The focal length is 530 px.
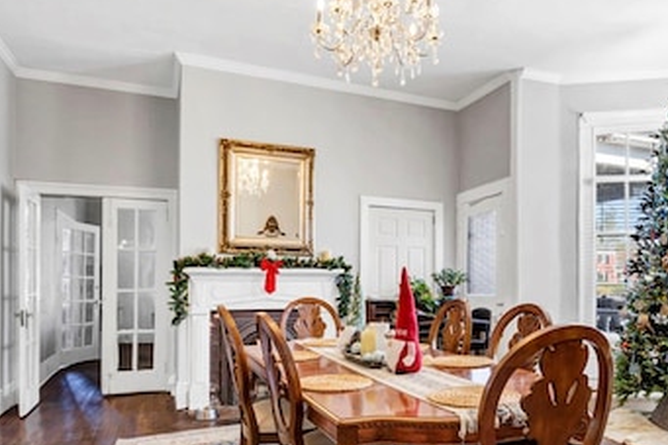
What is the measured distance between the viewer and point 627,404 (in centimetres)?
416

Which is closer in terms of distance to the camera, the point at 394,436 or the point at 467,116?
the point at 394,436

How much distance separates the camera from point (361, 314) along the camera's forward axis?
534 cm

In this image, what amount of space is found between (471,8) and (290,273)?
2.64 metres

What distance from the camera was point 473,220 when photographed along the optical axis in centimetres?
568

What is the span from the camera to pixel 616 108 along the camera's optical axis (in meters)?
5.08

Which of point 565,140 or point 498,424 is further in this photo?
point 565,140

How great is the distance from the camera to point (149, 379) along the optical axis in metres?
5.47

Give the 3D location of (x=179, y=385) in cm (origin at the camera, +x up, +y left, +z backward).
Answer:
(-148, 137, -478)

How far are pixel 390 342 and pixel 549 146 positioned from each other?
12.0 ft

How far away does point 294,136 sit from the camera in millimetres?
5423

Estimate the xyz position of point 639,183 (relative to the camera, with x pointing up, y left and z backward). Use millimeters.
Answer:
(367, -2951, -4906)

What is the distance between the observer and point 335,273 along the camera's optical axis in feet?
16.7

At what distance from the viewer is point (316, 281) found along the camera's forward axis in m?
5.06

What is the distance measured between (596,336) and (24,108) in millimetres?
5529

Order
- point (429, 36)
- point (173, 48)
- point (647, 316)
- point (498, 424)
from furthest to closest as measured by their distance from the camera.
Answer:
point (173, 48)
point (647, 316)
point (429, 36)
point (498, 424)

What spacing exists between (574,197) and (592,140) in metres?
0.59

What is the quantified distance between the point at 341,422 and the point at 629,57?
472 cm

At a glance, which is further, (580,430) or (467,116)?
(467,116)

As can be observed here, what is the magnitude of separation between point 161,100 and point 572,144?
4.13 meters

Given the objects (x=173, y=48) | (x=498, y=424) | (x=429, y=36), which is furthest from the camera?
(x=173, y=48)

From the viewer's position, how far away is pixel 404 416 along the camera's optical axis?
1.42 meters

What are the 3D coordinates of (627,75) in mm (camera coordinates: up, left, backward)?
(1389, -2840, -5052)
